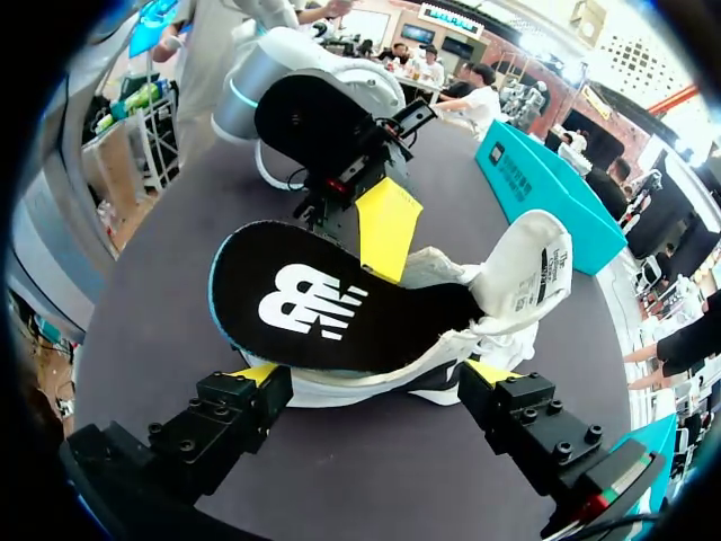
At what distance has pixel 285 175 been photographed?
0.341 m

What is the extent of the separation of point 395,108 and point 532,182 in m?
0.303

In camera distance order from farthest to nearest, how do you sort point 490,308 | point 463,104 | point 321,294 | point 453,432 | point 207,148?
point 463,104 → point 207,148 → point 453,432 → point 490,308 → point 321,294

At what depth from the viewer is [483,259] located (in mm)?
330

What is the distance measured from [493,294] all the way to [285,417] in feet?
0.632

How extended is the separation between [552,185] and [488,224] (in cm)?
14.4

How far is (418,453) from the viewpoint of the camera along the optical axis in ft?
0.555

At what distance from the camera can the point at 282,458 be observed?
0.143 m

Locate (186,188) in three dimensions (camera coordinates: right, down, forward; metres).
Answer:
(-0.318, -0.148, 0.281)

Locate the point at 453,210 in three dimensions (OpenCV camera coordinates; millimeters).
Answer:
(132, -115, 383)

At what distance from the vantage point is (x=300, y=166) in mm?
363

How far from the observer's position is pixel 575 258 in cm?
37.1

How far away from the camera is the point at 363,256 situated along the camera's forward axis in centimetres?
9.8

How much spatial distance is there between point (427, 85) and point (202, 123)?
2.221 m

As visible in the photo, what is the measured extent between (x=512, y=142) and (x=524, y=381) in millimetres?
532

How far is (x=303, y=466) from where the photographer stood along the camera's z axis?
14.4 centimetres

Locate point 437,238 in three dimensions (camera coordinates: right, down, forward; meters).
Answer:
(0.087, -0.056, 0.330)

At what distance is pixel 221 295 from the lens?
61 millimetres

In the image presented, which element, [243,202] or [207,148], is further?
[207,148]

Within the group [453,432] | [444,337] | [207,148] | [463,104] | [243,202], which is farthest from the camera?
[463,104]

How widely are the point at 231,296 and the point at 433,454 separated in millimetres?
214

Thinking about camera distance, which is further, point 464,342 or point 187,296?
point 187,296

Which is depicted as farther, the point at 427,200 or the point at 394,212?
the point at 427,200
